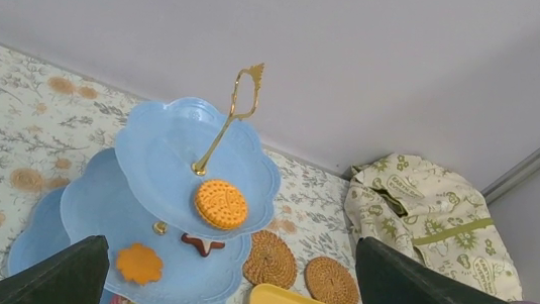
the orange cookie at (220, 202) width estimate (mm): 48
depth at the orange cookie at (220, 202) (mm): 367
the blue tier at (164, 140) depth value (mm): 395
